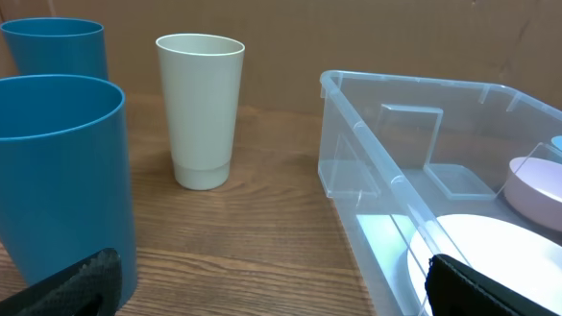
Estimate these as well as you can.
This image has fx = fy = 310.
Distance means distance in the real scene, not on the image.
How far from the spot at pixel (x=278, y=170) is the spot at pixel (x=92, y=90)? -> From the spot at pixel (x=92, y=90) to the spot at pixel (x=278, y=170) it is 26.6 centimeters.
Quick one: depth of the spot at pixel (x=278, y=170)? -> From the lens, the spot at pixel (x=278, y=170) is about 43.5 centimeters away.
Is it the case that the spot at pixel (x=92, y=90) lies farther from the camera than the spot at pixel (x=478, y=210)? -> No.
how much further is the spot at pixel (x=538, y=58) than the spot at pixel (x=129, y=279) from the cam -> From the camera, the spot at pixel (x=538, y=58) is more distant than the spot at pixel (x=129, y=279) by 30.5 centimeters.
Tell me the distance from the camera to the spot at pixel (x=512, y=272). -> The depth of the spot at pixel (x=512, y=272) is 29.6 centimeters.
